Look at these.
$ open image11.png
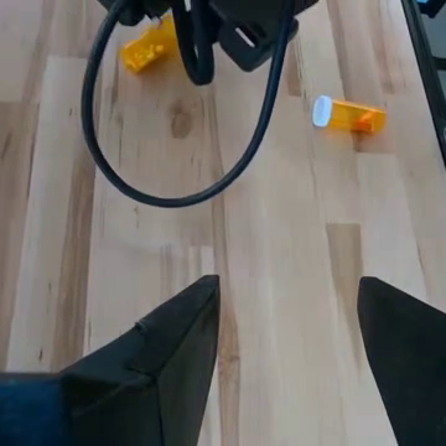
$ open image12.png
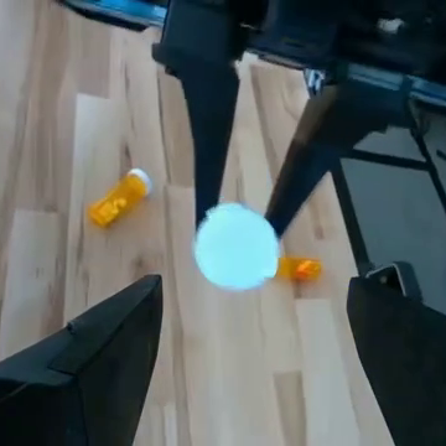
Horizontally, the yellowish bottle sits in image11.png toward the right.
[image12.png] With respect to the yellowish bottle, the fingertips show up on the right side of the frame.
